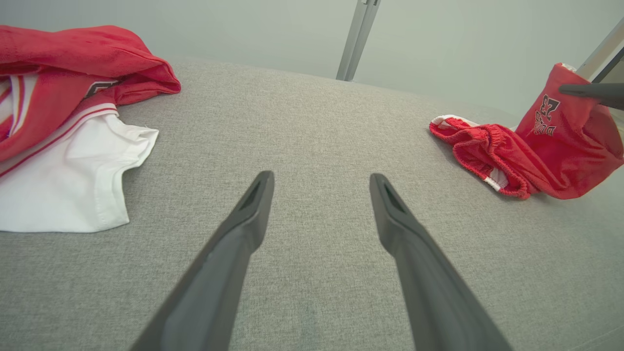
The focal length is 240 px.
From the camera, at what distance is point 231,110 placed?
10.90 inches

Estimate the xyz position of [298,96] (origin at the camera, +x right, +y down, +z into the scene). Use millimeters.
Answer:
(-20, -103, 341)

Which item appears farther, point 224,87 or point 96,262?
point 224,87

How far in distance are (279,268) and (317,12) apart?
640 millimetres

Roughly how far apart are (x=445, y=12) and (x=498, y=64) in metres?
0.321

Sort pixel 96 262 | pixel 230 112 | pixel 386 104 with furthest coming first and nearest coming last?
1. pixel 386 104
2. pixel 230 112
3. pixel 96 262

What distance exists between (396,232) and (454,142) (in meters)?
0.287

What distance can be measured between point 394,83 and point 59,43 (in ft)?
2.635

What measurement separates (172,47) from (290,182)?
60.3cm

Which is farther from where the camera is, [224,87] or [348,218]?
[224,87]

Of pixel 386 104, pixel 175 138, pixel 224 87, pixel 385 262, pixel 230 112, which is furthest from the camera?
pixel 386 104

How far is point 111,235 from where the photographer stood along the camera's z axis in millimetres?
156

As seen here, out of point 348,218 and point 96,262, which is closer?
point 96,262

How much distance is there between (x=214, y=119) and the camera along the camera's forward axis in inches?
10.16

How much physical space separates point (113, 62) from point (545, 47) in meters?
1.199

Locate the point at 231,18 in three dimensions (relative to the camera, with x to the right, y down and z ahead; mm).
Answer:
(-201, -371, 577)

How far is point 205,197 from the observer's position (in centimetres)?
19.1

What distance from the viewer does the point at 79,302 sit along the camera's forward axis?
13.0 centimetres

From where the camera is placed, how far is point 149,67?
9.34 inches

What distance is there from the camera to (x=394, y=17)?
2.126 feet

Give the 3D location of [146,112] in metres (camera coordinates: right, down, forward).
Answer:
(-0.174, -0.058, 0.244)

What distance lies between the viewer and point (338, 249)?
0.189 metres

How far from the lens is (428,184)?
26.2cm
